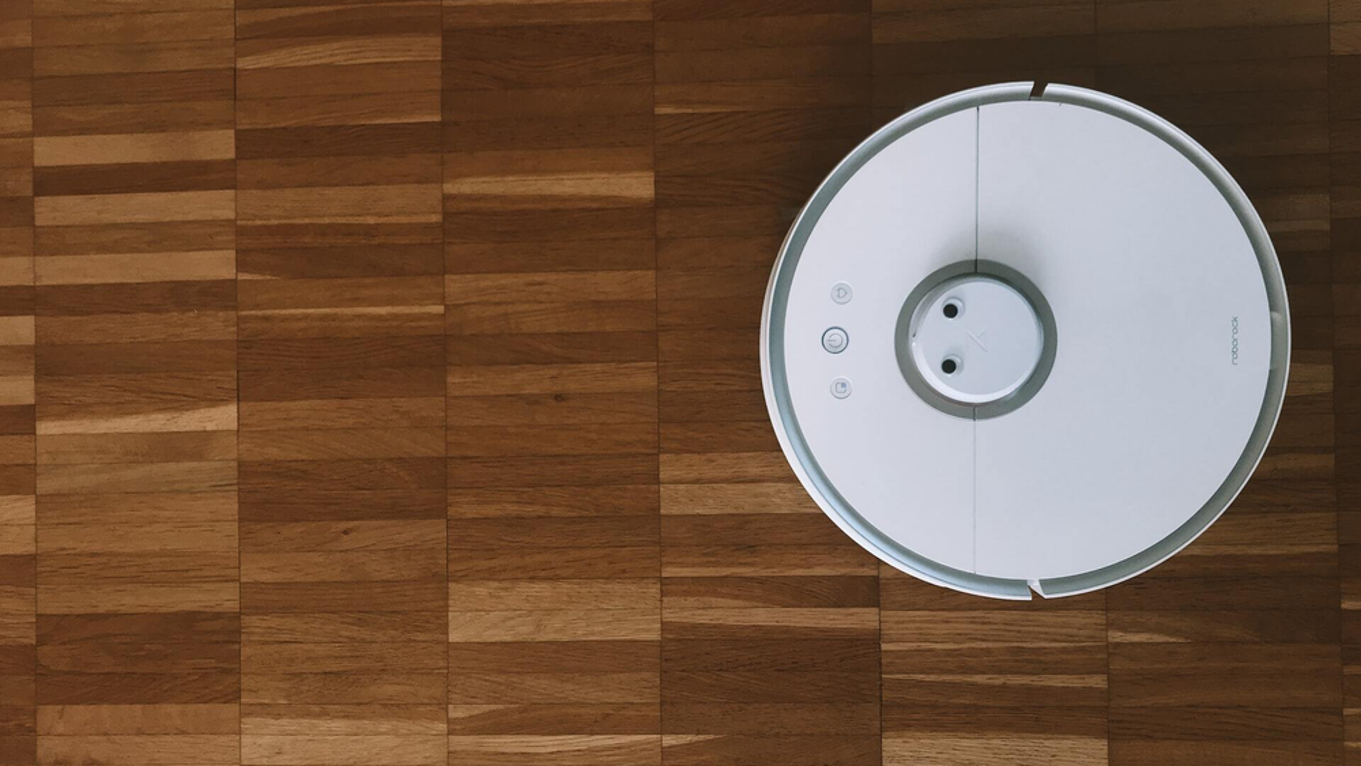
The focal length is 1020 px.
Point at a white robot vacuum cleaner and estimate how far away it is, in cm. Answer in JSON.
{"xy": [1026, 340], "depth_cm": 66.3}
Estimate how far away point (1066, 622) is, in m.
0.85
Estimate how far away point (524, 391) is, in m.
0.87
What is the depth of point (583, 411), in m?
0.87
